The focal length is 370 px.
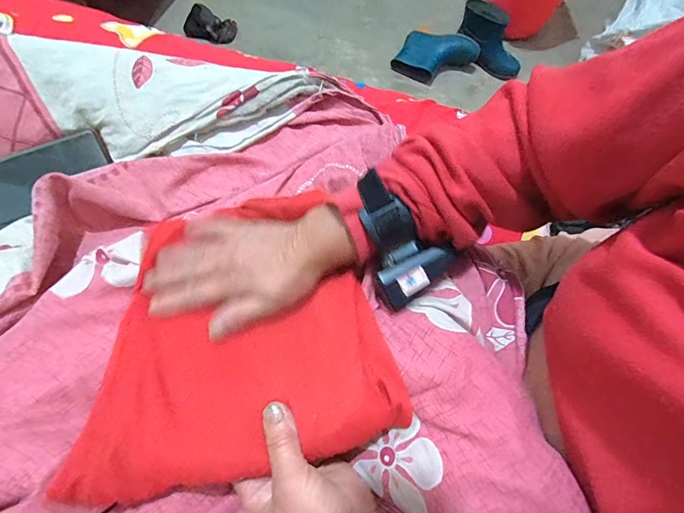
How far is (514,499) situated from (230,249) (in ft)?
0.896

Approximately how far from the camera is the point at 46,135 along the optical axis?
0.435 m

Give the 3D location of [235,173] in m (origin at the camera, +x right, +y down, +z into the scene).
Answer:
(-0.128, -0.099, 0.438)

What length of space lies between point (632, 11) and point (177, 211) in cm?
123.1

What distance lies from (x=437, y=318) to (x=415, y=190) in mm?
101

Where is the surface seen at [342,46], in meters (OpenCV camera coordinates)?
(0.001, -0.679, 1.190)

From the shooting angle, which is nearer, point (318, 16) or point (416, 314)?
point (416, 314)

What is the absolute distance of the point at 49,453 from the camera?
243 mm

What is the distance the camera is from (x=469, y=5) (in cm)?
107.0

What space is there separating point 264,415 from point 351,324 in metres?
0.090

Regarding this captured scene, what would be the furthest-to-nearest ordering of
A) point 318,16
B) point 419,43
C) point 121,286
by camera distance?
point 318,16
point 419,43
point 121,286

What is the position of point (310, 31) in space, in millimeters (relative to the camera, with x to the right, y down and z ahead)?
(-109, -767, 1255)

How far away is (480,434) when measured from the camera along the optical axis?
0.767 ft

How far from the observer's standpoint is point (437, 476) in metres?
0.234

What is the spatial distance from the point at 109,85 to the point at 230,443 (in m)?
0.432

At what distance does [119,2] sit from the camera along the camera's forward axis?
104.4 centimetres

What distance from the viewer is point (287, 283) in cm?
29.9

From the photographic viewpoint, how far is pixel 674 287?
0.581 ft

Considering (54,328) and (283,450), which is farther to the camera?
(54,328)

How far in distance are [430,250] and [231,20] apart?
121.6 centimetres

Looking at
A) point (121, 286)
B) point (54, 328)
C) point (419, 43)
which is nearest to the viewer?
point (54, 328)

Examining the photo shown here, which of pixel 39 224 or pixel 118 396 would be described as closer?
pixel 118 396

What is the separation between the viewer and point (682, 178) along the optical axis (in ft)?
0.576
